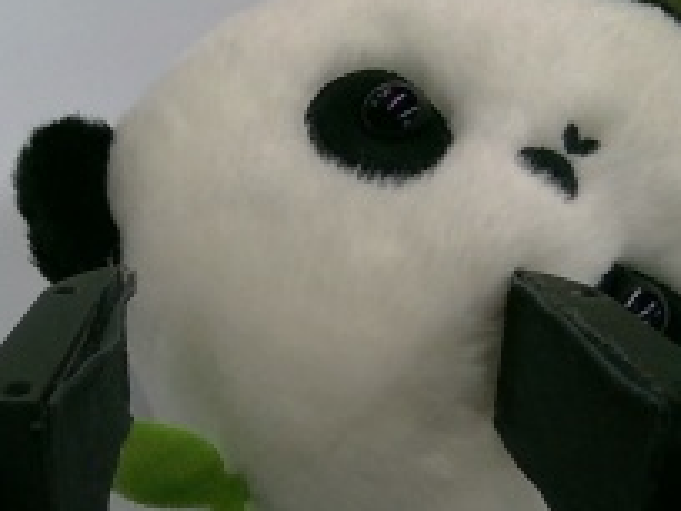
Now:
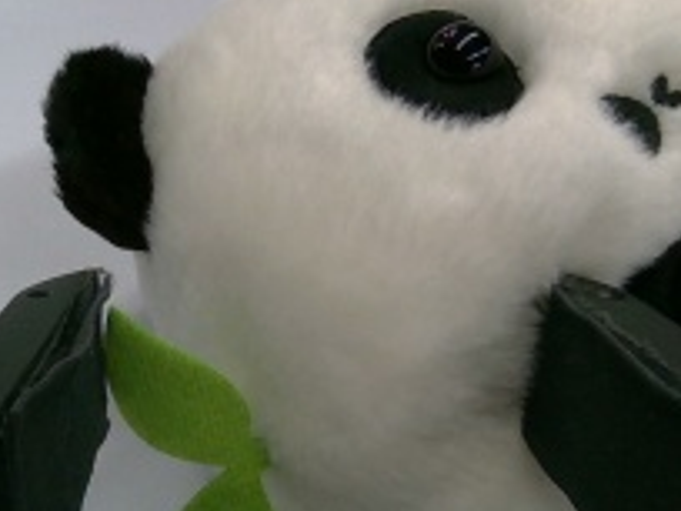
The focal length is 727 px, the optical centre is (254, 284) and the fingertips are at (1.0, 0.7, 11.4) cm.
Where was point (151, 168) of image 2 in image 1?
[118, 233]
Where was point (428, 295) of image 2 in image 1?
[370, 342]
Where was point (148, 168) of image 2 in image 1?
[115, 233]
